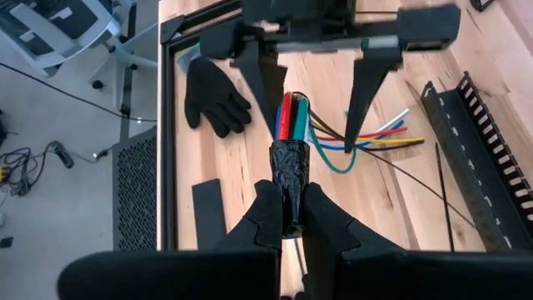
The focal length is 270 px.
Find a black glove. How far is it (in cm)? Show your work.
Location: (213, 98)
Endpoints: (187, 120), (231, 83)
Span in the image = sqrt((231 - 187)^2 + (120 - 83)^2) = 57 px
Physical span ≈ 11.0 cm
Depth = focal length * physical span / span in the image = 270 * 11.0 / 57 = 52.1 cm
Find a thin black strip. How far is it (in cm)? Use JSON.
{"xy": [210, 220], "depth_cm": 44.2}
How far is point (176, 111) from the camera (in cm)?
54.5
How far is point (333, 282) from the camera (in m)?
0.064
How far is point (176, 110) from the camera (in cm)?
54.6
